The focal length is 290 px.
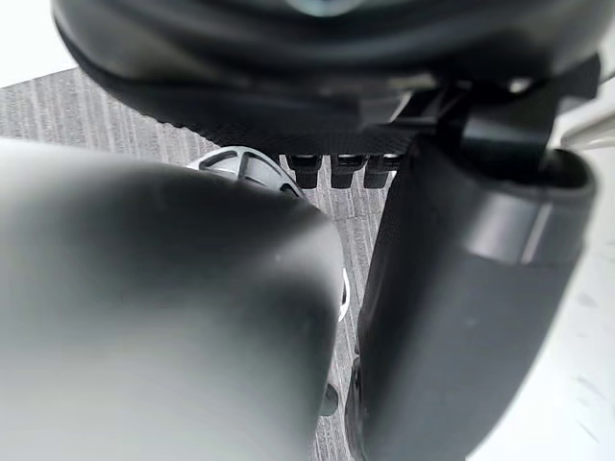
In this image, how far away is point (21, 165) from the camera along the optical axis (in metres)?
0.074

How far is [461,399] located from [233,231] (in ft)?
0.208

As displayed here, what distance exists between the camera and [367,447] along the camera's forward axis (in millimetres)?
73

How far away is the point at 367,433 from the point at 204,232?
0.065 metres

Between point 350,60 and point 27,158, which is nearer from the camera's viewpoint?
point 350,60

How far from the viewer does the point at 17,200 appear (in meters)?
0.063

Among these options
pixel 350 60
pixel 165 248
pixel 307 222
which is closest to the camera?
pixel 350 60

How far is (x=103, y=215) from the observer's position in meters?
0.062

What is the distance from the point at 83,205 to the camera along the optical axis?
0.063m

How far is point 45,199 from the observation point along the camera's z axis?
2.48 inches

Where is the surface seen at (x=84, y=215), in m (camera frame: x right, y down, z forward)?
(-0.050, -0.006, 0.061)

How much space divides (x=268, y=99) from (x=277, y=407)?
6.3cm

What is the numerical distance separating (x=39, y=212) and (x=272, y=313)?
5.4 cm

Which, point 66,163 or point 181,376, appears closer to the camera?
point 181,376

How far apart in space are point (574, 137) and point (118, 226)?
0.181 meters

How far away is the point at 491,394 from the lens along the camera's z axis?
0.178 ft

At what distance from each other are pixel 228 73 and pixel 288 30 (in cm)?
1.2

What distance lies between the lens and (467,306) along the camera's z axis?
0.154 feet

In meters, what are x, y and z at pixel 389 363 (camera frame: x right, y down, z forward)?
(0.015, 0.025, 0.060)

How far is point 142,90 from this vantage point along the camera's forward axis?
2.02 inches

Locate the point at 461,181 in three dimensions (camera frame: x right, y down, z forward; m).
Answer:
(0.021, -0.010, 0.043)

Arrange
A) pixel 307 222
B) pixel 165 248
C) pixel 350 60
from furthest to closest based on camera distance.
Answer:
pixel 307 222 → pixel 165 248 → pixel 350 60

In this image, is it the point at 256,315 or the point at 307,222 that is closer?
the point at 256,315
